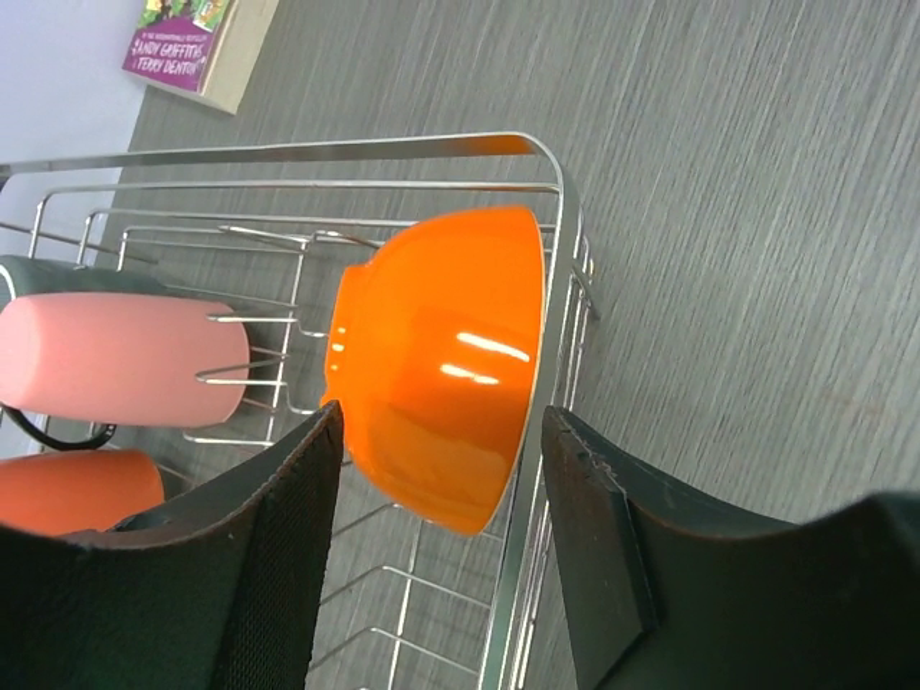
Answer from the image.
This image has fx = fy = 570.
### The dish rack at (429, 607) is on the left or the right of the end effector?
left

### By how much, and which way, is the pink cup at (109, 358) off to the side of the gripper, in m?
0.168m left

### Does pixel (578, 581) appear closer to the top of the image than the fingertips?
no

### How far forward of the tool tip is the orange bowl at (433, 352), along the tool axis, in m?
0.018m

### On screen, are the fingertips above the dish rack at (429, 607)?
yes

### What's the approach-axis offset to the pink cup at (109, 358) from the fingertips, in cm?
9.2cm

